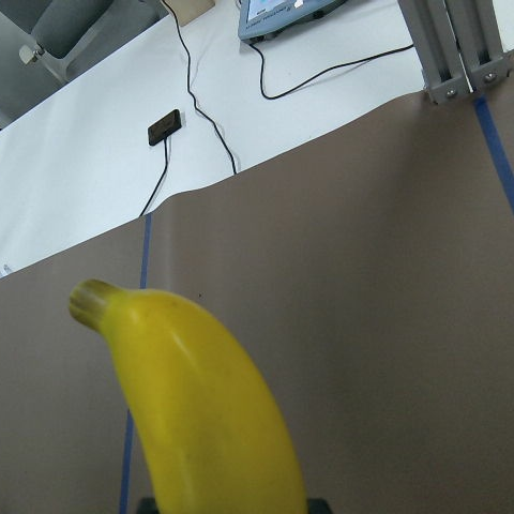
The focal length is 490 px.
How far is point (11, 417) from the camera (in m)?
0.657
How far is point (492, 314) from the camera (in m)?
0.365
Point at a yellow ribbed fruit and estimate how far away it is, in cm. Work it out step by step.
Position in the image: (214, 436)
Opposite edges: (135, 424), (257, 369)
Size in the image = sqrt((257 - 135)^2 + (424 - 369)^2) = 134 px
Real size ≈ 3.8 cm
Depth = focal length * real size / size in the image = 490 * 3.8 / 134 = 13.9 cm
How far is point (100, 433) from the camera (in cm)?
54.8
